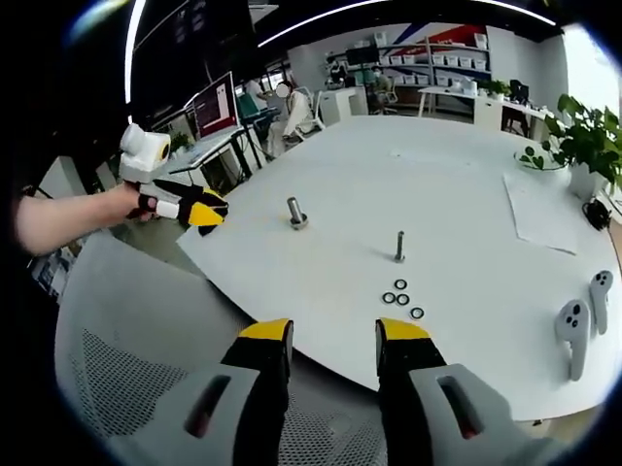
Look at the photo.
point (x=343, y=218) depth value: 416 millimetres
the white desk at pixel (x=457, y=165) observed depth: 484 millimetres
lens-to-threaded stud at pixel (x=399, y=247) distance: 287 millimetres
point (x=253, y=244) camera range: 424 millimetres
